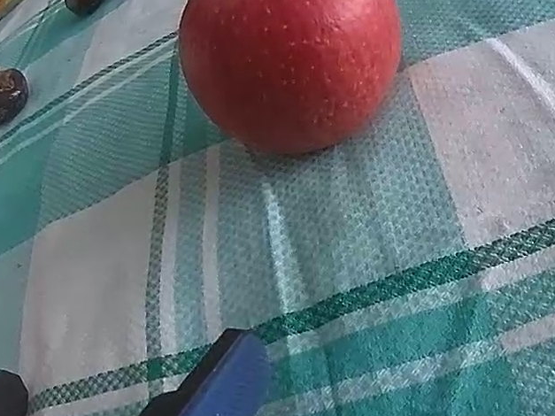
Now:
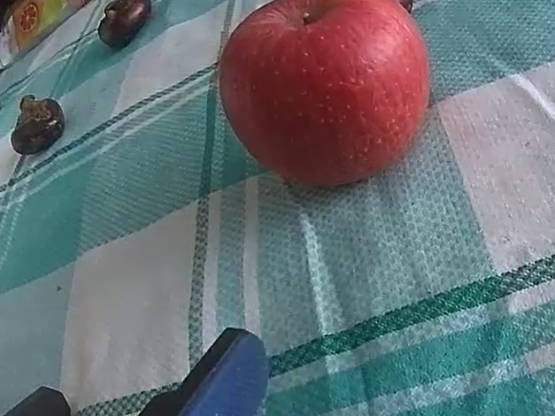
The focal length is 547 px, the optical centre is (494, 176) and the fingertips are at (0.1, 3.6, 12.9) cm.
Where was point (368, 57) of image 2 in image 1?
[334, 14]
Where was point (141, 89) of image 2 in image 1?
[105, 57]
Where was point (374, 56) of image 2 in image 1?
[341, 13]
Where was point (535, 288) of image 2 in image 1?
[510, 264]
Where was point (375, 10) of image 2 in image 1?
out of view
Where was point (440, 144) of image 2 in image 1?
[410, 110]
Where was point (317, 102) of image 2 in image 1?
[279, 62]
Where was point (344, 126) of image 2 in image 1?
[307, 88]
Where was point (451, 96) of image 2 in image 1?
[423, 60]
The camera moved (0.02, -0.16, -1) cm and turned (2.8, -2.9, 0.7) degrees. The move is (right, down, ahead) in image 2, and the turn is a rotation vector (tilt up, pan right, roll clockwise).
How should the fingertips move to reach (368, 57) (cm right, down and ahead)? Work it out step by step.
In image 1: (334, 14)
Lens distortion: too large to triangulate
Depth by eye ≈ 14.7 cm
Right of the camera ≈ -3.5 cm
Down from the camera ≈ -3.3 cm
Offset = (right, down, depth) - fingertips = (-3.5, -3.3, 14.7) - (0.1, 3.6, 12.9) = (-3.6, -6.9, 1.8) cm
Would closing now pinch that exact spot? no
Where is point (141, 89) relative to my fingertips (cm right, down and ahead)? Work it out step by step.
In image 1: (105, 57)
Lens distortion: too large to triangulate
Depth by eye ≈ 26.4 cm
Right of the camera ≈ -20.3 cm
Down from the camera ≈ -5.0 cm
Offset = (right, down, depth) - fingertips = (-20.3, -5.0, 26.4) - (0.1, 3.6, 12.9) = (-20.4, -8.6, 13.5) cm
Would closing now pinch that exact spot? no
